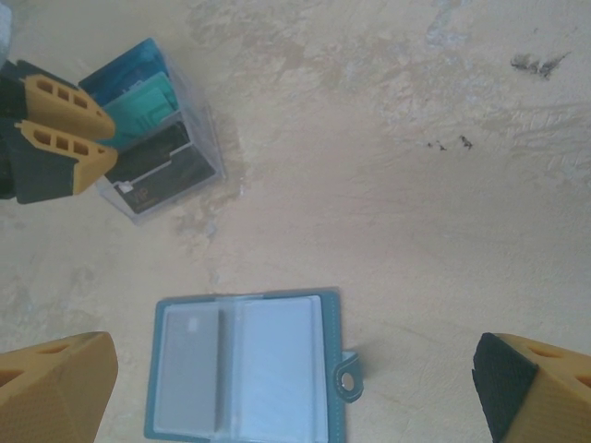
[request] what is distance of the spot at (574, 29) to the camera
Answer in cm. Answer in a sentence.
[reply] From where the picture was taken, the spot at (574, 29) is about 25.9 cm away.
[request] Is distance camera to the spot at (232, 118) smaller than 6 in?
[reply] no
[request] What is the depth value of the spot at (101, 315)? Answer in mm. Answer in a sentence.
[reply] The camera is separated from the spot at (101, 315) by 336 mm.
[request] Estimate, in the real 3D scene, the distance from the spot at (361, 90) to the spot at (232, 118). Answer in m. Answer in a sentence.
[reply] Measured in 3D, the distance from the spot at (361, 90) to the spot at (232, 118) is 0.125 m.
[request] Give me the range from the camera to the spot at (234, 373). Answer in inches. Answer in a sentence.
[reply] In this image, the depth of the spot at (234, 373) is roughly 10.5 in.
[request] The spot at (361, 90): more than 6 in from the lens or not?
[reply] yes
